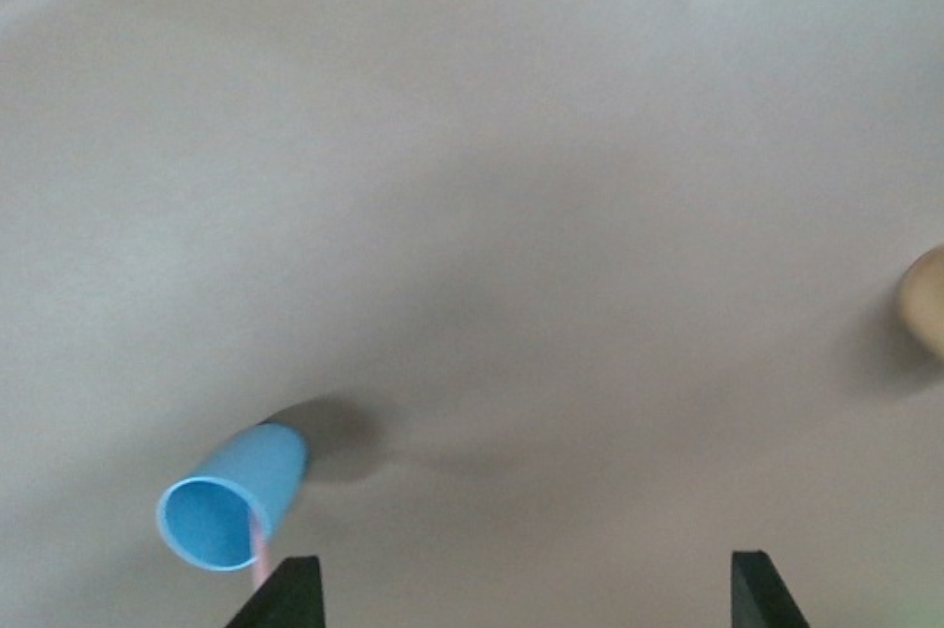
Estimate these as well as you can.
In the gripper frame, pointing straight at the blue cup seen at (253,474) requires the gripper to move down.
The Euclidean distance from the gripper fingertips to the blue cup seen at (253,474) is 403 mm.
